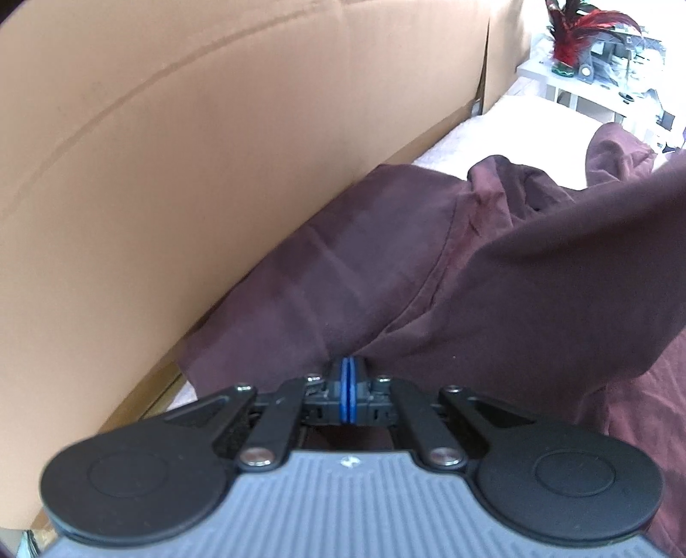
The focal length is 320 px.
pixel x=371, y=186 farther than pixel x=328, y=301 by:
1.7 in
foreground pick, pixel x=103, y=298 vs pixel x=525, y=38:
pixel x=103, y=298
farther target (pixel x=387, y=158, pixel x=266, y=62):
pixel x=387, y=158
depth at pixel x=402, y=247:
6.6 in
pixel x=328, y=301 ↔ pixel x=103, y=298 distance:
4.5 in
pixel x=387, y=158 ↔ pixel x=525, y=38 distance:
15.4 in
